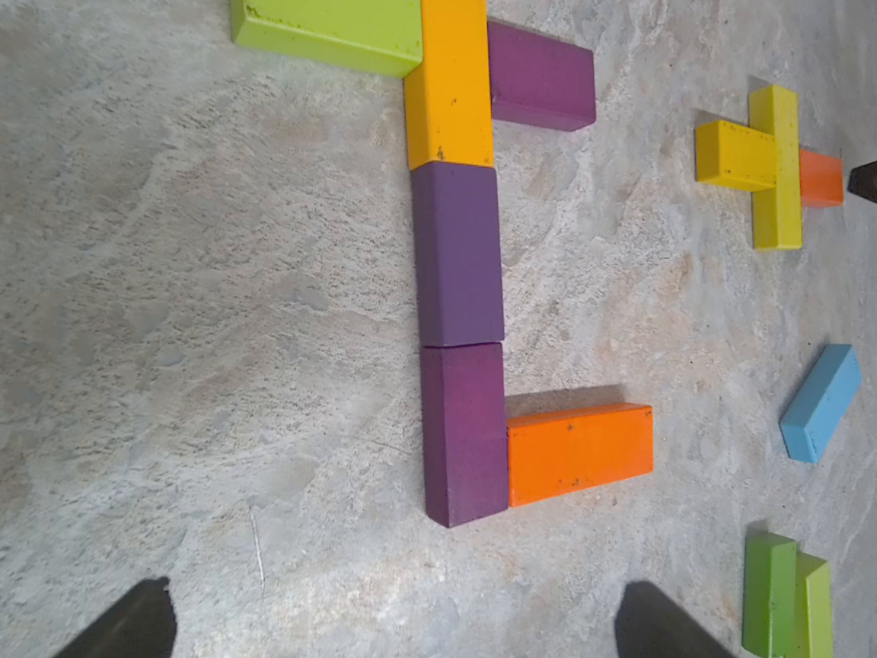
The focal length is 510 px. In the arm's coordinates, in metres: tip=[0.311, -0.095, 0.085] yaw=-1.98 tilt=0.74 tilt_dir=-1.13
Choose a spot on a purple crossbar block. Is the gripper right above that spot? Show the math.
Purple crossbar block: pixel (457, 205)
Spot straight below the gripper: (278, 500)
Gap right in the picture ≈ 0.056 m
Gap up in the picture ≈ 0.089 m
Picture right, in the arm's axes = (cos(yaw), sin(yaw)) = (cos(-1.98), sin(-1.98)) = (-0.398, -0.917)
Picture up, in the arm's axes = (-sin(yaw), cos(yaw)) = (0.917, -0.398)
Move = gap right × picture right + gap up × picture up = 0.056 × (-0.398, -0.917) + 0.089 × (0.917, -0.398) = (0.059, -0.087) m
Target = tip + move = (0.311, -0.095) + (0.059, -0.087) = (0.370, -0.182) m
Length of the move = √(0.059² + (-0.087)²) = 0.105 m
Lined up (within 0.02 m)? 0.105 ≥ 0.02, so no
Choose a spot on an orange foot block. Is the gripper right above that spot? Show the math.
Orange foot block: pixel (574, 449)
Spot straight below the gripper: (278, 500)
Gap right in the picture ≈ 0.115 m
Gap up in the picture ≈ 0.005 m
Picture right, in the arm's axes = (cos(yaw), sin(yaw)) = (cos(-1.98), sin(-1.98)) = (-0.398, -0.917)
Picture up, in the arm's axes = (-sin(yaw), cos(yaw)) = (0.917, -0.398)
Move = gap right × picture right + gap up × picture up = 0.115 × (-0.398, -0.917) + 0.005 × (0.917, -0.398) = (-0.041, -0.107) m
Target = tip + move = (0.311, -0.095) + (-0.041, -0.107) = (0.270, -0.202) m
Length of the move = √((-0.041)² + (-0.107)²) = 0.115 m
Lined up (within 0.02 m)? 0.115 ≥ 0.02, so no
